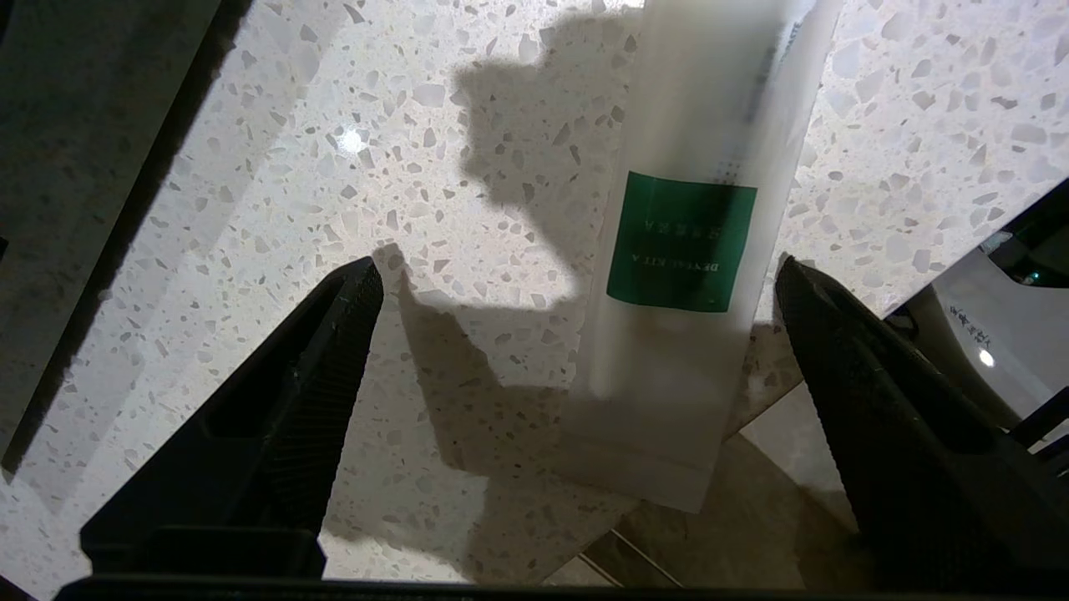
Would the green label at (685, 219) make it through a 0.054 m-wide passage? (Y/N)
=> Y
